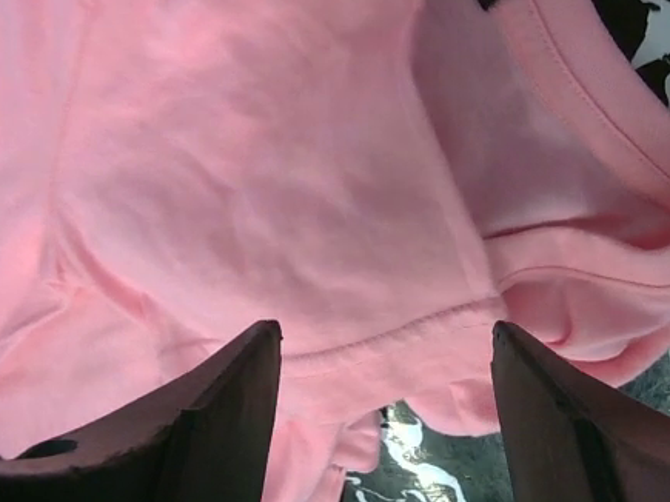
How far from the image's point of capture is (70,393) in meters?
0.322

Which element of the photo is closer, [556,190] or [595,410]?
[595,410]

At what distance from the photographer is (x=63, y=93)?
8.22 inches

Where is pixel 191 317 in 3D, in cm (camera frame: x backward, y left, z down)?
(-22.3, 5.1, 2.4)

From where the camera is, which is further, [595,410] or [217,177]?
[217,177]

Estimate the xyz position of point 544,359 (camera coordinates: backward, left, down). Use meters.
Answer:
(-0.111, -0.040, 0.021)

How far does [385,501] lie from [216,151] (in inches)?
7.65

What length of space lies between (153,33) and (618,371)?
179mm

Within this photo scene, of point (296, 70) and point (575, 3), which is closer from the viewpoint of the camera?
point (575, 3)

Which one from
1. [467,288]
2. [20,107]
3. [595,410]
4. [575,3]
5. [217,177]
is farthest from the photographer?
[20,107]

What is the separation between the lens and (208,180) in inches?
7.86

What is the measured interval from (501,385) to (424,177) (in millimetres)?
61

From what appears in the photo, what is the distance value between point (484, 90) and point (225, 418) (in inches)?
4.39

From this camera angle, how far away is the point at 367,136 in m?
0.170

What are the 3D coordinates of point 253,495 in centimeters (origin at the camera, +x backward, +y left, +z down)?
(-12.3, 1.6, 4.9)

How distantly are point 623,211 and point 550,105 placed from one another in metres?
0.036

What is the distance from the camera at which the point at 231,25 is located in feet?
0.576

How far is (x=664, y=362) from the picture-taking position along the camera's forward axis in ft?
0.638

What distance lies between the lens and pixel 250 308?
199 millimetres

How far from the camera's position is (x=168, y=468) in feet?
0.258

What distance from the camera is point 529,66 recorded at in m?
0.156

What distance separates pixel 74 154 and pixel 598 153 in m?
0.173

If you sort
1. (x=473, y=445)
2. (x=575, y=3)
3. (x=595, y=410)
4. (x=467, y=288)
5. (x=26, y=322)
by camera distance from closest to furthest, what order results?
1. (x=595, y=410)
2. (x=575, y=3)
3. (x=467, y=288)
4. (x=473, y=445)
5. (x=26, y=322)
